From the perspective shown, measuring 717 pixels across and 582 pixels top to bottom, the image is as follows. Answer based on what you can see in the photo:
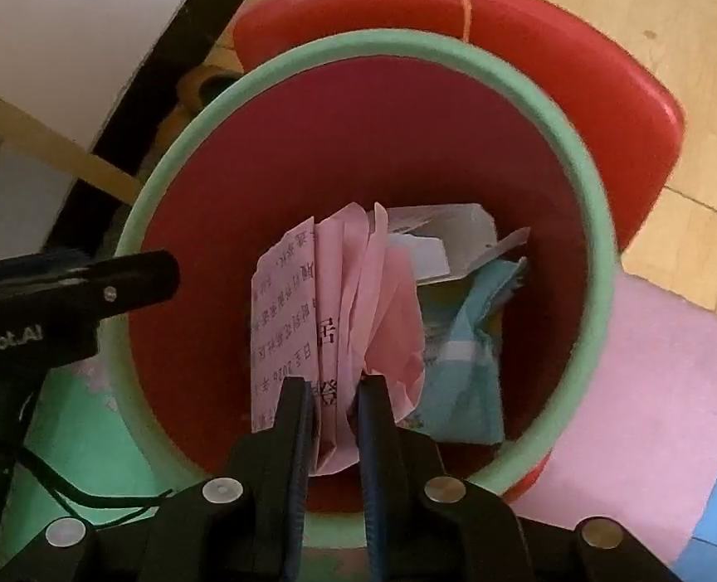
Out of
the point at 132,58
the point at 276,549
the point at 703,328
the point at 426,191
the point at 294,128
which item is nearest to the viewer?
the point at 276,549

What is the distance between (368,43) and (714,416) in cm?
63.6

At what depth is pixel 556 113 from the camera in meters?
0.210

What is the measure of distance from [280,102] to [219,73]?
2.064 ft

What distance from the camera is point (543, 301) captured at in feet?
0.890

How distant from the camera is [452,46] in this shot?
0.755 ft

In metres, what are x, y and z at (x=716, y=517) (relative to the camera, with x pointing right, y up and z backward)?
(0.493, -0.318, -0.526)

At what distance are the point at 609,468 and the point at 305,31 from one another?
0.606 metres

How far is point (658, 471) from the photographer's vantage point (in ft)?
1.832

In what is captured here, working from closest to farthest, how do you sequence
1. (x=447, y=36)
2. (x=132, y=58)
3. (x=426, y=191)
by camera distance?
(x=447, y=36) → (x=426, y=191) → (x=132, y=58)

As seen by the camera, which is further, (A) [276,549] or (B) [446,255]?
(B) [446,255]

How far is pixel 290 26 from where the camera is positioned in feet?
0.904

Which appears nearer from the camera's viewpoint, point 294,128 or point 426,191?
point 294,128

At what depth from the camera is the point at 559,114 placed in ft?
0.688

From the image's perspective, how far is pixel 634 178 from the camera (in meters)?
0.242

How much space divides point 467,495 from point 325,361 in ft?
0.177

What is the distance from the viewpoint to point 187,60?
34.40 inches

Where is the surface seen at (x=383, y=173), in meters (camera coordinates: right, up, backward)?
(0.018, 0.080, -0.344)

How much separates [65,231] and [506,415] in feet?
2.687

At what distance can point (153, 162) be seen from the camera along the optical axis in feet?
2.793

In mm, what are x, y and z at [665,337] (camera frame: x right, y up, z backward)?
(406, -65, -588)

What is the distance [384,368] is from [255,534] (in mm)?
70

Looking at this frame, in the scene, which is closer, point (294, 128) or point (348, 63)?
point (348, 63)
